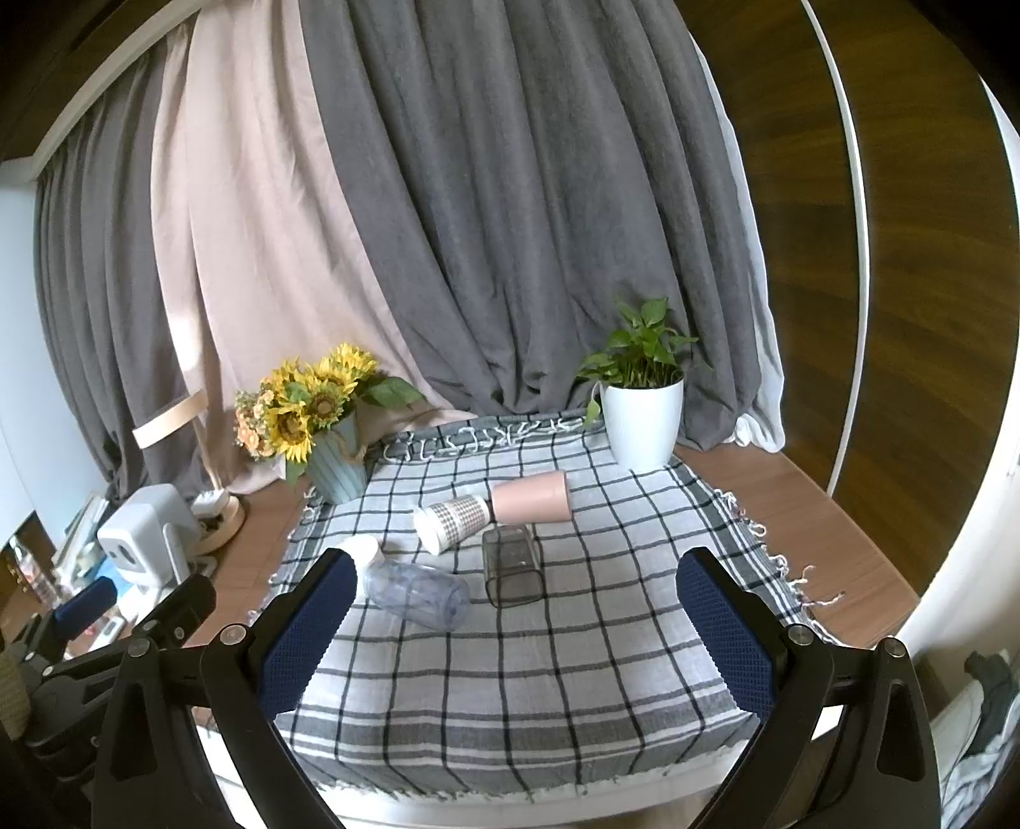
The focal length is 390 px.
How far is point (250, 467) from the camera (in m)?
0.803
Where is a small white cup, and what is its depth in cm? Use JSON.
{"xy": [444, 525], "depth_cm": 51.1}
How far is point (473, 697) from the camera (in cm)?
33.1
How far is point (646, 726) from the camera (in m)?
0.273
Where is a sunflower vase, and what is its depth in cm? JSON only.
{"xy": [338, 473], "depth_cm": 64.9}
